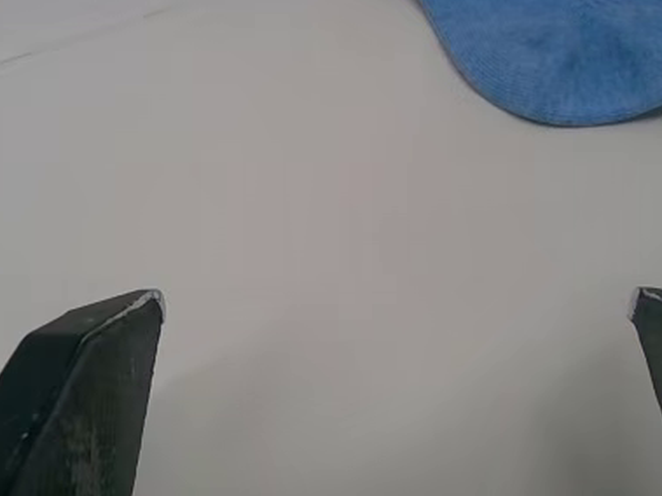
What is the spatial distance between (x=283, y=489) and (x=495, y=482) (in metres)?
0.033

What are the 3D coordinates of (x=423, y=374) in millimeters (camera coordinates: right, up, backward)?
(17, -23, -124)

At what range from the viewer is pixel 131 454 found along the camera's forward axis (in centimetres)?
8.5

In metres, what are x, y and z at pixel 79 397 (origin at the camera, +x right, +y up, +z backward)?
(-0.025, -0.015, -0.069)

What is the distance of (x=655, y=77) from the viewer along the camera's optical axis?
180mm

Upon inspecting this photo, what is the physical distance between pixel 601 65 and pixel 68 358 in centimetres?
16.6

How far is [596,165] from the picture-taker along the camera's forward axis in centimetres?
16.7

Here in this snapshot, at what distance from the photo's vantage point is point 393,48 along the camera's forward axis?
0.211m

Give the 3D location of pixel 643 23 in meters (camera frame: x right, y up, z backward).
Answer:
(0.091, 0.066, -0.200)

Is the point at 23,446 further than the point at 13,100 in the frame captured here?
No

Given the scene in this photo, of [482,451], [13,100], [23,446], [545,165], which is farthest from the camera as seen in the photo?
[13,100]

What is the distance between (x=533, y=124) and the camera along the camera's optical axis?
0.591 ft

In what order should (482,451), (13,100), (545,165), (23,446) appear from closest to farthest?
(23,446) < (482,451) < (545,165) < (13,100)

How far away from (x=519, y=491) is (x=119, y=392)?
63 millimetres

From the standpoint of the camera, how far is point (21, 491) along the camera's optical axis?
0.190ft

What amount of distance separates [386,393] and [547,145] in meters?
0.086

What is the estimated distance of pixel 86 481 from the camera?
0.070 metres

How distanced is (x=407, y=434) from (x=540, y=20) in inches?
5.62

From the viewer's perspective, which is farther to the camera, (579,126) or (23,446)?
(579,126)

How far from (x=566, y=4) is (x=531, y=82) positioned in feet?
0.153

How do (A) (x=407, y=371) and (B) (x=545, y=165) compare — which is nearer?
(A) (x=407, y=371)

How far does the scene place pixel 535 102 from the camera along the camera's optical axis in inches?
7.08

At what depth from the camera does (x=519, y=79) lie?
0.185 meters
